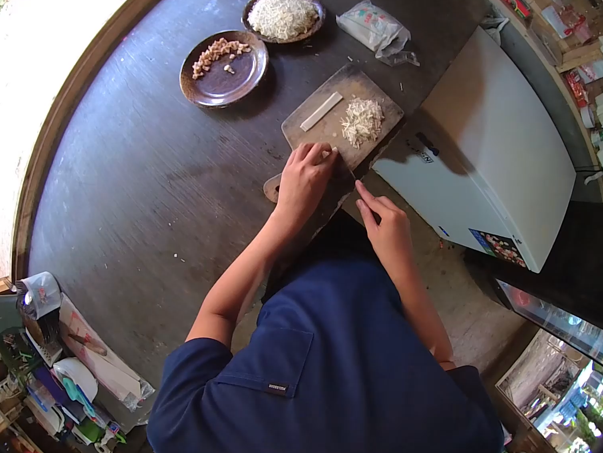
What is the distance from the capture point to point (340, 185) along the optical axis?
0.48 meters

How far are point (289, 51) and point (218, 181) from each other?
1.053 feet

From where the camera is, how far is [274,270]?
495 mm

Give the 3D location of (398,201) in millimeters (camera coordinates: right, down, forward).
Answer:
(615, -153, 1460)

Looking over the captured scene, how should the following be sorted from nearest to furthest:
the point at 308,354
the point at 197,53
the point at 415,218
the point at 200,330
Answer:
the point at 308,354, the point at 200,330, the point at 197,53, the point at 415,218

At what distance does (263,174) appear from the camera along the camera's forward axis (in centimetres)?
46.8

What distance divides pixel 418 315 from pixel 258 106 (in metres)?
0.50

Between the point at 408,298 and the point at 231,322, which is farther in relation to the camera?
the point at 231,322

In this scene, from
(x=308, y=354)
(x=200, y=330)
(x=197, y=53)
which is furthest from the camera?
(x=197, y=53)

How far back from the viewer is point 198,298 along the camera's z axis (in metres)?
0.51

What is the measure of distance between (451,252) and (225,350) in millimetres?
1640

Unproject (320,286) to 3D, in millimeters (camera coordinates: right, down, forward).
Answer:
(32, 99, 396)

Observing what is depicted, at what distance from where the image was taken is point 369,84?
42.9 cm

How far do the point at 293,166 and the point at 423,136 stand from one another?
495 mm

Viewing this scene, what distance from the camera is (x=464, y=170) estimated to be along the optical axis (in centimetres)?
61.7

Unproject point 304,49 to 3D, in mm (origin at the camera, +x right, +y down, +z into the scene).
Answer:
(8, -381, 430)

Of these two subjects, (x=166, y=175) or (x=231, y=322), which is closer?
(x=231, y=322)

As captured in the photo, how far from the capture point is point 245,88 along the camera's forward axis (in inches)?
16.75

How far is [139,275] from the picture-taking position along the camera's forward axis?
1.647 ft

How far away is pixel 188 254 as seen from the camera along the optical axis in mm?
493

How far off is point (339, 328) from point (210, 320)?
22.8 cm

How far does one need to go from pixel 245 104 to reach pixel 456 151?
574 mm

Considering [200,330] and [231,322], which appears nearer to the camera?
[200,330]
